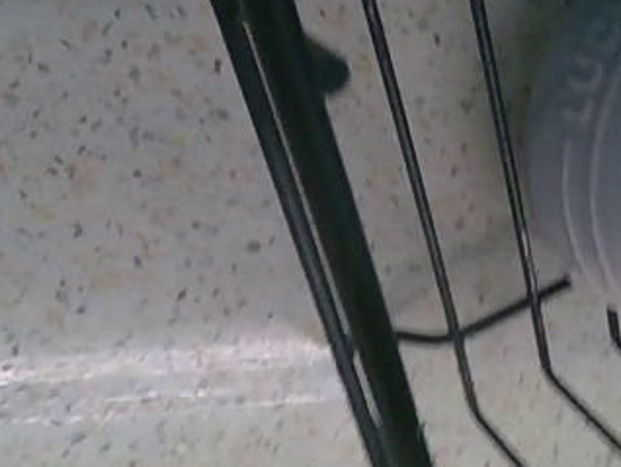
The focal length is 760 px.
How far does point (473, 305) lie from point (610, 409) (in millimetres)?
78

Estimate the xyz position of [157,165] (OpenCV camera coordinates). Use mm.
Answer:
(-38, -17, 188)

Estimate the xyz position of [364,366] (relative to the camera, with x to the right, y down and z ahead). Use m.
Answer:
(0.006, 0.015, 0.089)

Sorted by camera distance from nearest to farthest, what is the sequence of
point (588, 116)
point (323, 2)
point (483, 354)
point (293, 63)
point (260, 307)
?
point (293, 63) < point (588, 116) < point (323, 2) < point (260, 307) < point (483, 354)

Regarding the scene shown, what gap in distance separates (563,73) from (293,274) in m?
0.086

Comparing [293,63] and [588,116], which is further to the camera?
[588,116]

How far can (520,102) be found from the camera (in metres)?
0.217

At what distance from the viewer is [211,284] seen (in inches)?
7.97

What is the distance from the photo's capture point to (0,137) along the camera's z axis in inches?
6.81

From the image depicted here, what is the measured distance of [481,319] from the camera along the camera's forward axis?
237mm

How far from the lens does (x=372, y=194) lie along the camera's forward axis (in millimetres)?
211

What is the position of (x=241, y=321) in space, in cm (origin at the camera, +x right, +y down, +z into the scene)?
(-1.9, 2.4, 20.9)

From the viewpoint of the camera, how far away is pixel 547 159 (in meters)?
0.179

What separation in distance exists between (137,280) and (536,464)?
158 mm

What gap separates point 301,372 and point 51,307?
73 mm

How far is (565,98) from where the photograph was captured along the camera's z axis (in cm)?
17.3

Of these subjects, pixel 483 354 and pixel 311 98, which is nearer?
pixel 311 98

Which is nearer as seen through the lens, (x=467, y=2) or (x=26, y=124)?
(x=26, y=124)

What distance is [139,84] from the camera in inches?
7.10

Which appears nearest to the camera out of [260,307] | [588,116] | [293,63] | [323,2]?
[293,63]

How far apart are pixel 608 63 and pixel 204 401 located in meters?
0.134

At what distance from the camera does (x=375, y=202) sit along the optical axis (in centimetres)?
21.2

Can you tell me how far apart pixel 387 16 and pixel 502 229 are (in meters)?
0.074
